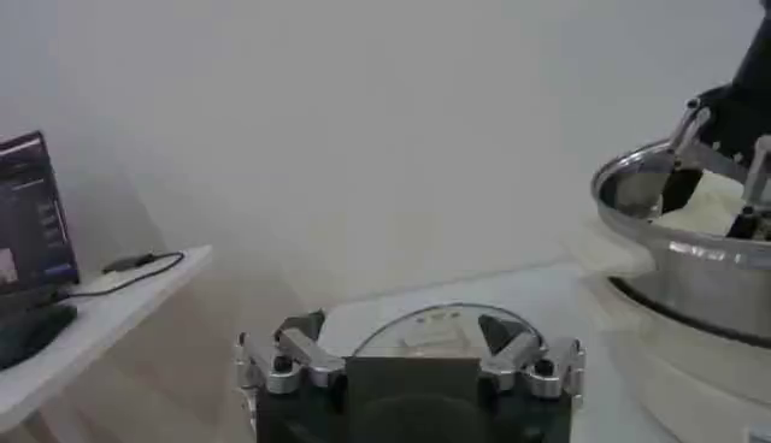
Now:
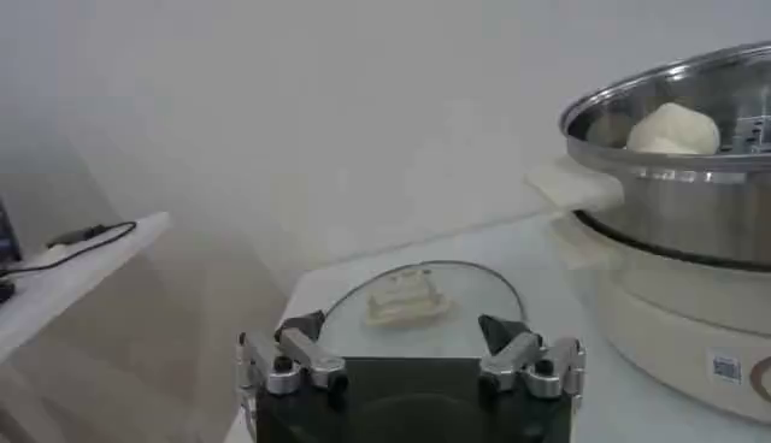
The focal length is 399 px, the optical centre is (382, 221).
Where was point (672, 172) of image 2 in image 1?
[701, 249]
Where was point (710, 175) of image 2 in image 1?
[739, 256]
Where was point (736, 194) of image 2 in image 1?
[767, 278]
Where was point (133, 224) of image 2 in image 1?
[180, 255]
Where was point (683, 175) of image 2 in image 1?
[712, 253]
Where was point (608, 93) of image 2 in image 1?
[639, 155]
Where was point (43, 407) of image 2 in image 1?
[81, 420]
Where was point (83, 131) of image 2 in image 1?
[142, 166]
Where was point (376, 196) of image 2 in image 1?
[408, 237]
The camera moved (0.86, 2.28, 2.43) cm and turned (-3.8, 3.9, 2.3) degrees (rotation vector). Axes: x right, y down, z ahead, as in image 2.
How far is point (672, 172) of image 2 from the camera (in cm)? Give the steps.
In image 1: (701, 249)
Lens distortion: small
With the camera's turn undone = (701, 249) rotated by (3.8, -3.9, -2.3) degrees = (659, 210)
Disparity in y = 210 − 172 = 38 px
Pixels from centre = 210 − 221 = -11 px
Depth = (focal length × move down − pixels from centre × move ahead) / disparity = (399 × 2.28 − (-11) × 2.43) / 38 = (909.72 − (-26.73)) / 38 = 936.45 / 38 = 24.6 cm
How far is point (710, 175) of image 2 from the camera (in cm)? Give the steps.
In image 1: (739, 256)
Lens distortion: small
With the camera's turn undone = (739, 256) rotated by (3.8, -3.9, -2.3) degrees = (693, 215)
Disparity in y = 215 − 175 = 40 px
Pixels from centre = 215 − 221 = -6 px
Depth = (focal length × move down − pixels from centre × move ahead) / disparity = (399 × 2.28 − (-6) × 2.43) / 40 = (909.72 − (-14.58)) / 40 = 924.3 / 40 = 23.1 cm
